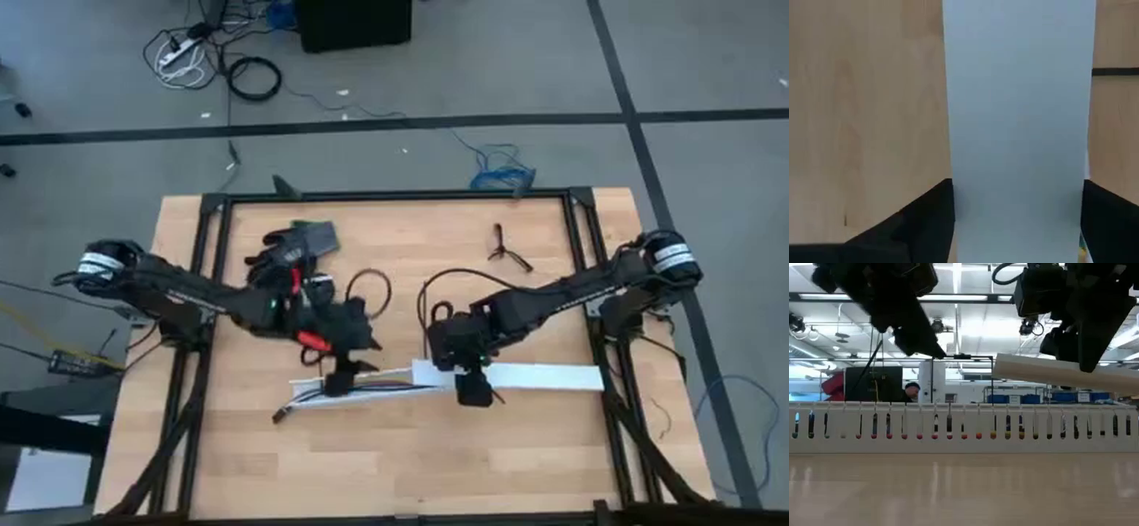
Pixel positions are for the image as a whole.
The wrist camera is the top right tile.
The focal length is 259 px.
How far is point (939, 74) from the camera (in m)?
0.198
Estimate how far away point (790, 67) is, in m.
0.227
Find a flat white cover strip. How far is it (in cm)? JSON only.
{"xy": [1016, 120], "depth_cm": 10.0}
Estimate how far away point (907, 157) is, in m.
0.210
